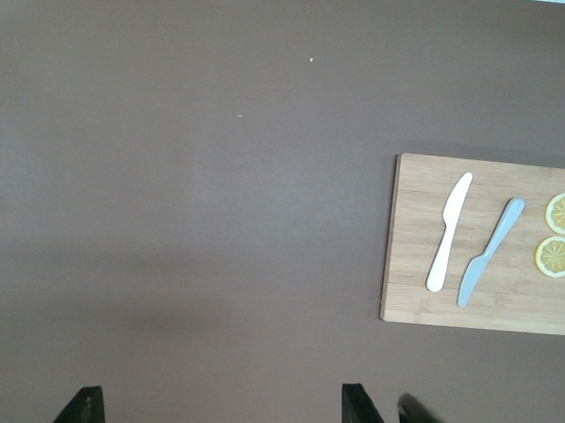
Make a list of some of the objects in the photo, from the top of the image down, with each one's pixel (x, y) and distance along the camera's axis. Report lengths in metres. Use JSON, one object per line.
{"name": "light blue plastic knife", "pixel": [515, 206], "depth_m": 0.565}
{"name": "white plastic knife", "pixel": [451, 211], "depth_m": 0.564}

